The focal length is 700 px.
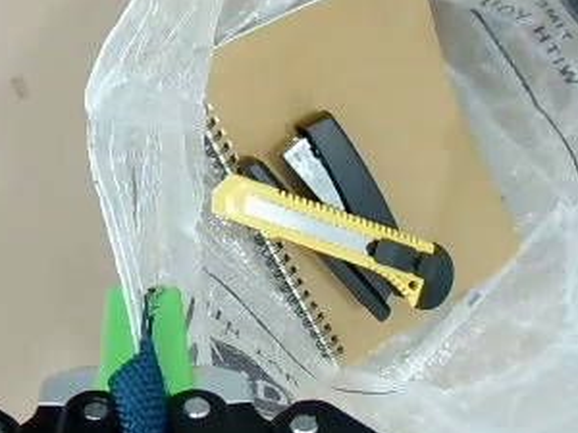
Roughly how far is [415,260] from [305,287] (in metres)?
0.048

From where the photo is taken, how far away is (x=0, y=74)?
1.192 feet

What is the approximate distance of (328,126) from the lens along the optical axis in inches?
10.98

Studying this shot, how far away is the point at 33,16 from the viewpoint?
363 mm

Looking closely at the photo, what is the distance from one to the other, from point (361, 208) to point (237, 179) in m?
0.056

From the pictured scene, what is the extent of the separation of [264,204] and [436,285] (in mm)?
92

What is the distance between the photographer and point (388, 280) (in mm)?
303

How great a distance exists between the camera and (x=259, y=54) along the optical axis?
27.2 cm

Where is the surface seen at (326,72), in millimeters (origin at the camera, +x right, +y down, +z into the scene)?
(16, -59, 286)

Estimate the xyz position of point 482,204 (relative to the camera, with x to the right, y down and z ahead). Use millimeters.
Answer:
(95, -4, 333)

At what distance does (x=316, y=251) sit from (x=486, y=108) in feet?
0.380

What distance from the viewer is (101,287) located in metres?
0.395

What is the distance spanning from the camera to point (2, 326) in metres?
0.384

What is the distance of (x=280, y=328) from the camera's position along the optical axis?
0.315 metres

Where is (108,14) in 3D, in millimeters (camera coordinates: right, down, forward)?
(-101, -114, 374)

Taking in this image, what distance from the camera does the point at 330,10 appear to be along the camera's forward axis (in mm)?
280

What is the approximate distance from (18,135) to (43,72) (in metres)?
0.039
